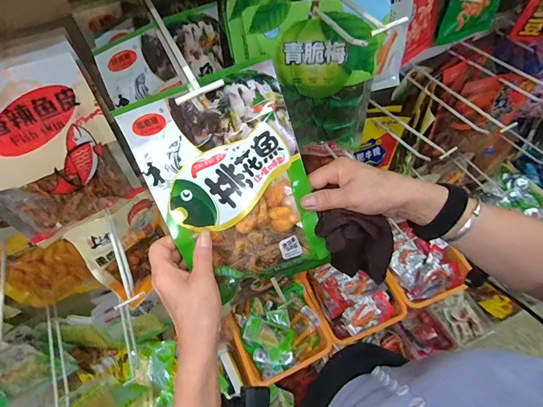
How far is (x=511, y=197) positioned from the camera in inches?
58.28

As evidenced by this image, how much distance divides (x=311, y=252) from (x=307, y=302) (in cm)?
88.1

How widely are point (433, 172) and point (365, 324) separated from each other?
0.574 meters

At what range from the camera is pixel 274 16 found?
0.421m

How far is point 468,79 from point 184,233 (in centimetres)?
81.8

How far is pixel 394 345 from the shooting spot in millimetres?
1243

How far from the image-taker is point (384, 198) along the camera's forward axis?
347 mm

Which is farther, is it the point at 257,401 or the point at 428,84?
the point at 428,84

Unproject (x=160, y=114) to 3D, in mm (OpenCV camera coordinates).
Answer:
(-114, -92, 348)

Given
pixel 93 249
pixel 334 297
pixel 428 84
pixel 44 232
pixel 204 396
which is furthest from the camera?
pixel 334 297

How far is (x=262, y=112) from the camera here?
358 mm

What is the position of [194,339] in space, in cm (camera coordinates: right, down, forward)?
(-7.7, 13.6, 33.9)

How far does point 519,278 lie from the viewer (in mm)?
367

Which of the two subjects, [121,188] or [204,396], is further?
[121,188]

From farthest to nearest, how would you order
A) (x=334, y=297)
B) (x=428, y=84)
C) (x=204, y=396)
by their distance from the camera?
(x=334, y=297), (x=428, y=84), (x=204, y=396)

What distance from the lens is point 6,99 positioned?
35.0cm

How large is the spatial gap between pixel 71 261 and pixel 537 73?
1.157m

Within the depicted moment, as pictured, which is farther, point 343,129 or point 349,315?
point 349,315

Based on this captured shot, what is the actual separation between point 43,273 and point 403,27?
2.682 feet

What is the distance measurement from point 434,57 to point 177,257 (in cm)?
84.6

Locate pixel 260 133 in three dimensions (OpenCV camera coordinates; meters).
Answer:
(-0.012, -0.073, 0.357)

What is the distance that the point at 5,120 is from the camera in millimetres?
361

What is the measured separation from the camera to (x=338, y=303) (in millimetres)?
1229
